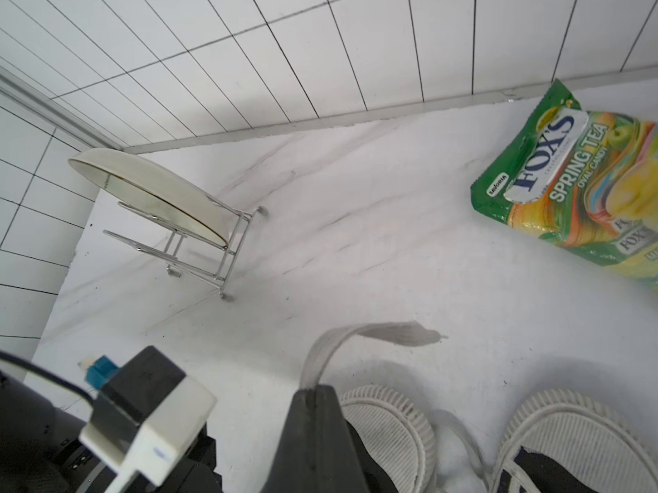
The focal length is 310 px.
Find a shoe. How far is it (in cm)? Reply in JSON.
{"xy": [391, 426], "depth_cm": 25.1}
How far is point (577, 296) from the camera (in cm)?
25.5
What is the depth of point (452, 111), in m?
0.365
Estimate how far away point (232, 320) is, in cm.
39.1
